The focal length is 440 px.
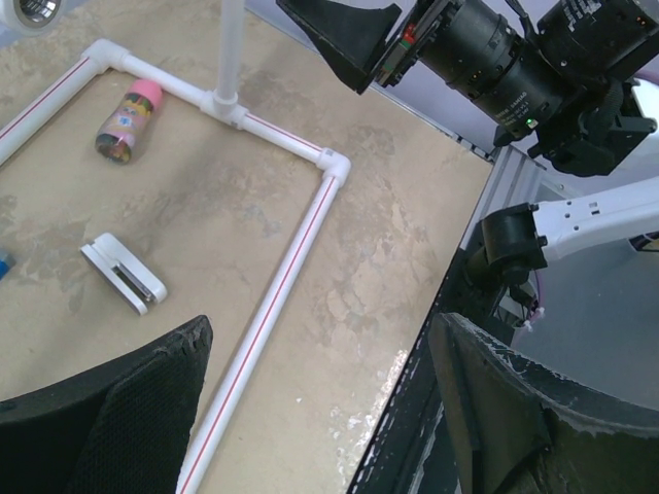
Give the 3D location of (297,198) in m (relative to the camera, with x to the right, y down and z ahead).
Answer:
(-0.046, -0.071, 0.644)

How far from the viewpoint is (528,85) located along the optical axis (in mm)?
302

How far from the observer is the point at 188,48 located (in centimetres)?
72.1

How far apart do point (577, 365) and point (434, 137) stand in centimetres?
43.5

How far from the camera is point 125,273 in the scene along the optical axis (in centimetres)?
51.2

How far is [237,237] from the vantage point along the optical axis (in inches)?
23.30

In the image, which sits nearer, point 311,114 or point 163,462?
point 163,462

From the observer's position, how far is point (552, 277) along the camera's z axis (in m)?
0.685

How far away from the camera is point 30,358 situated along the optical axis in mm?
471

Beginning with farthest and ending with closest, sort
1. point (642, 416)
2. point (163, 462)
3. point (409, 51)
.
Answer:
point (409, 51)
point (163, 462)
point (642, 416)

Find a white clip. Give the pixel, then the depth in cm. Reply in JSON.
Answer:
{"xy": [125, 272], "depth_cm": 51.2}

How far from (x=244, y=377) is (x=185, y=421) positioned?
0.397 metres

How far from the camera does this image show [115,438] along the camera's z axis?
3.44 inches

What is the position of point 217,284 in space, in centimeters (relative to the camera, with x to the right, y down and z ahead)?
(-13.8, 4.7, 55.7)

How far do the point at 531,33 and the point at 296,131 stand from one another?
451mm

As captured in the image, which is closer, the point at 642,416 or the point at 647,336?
the point at 642,416

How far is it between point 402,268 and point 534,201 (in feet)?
1.010

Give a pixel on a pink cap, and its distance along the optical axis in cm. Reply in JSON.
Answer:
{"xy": [147, 91], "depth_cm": 61.8}

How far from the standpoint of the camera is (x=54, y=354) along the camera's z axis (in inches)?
18.83
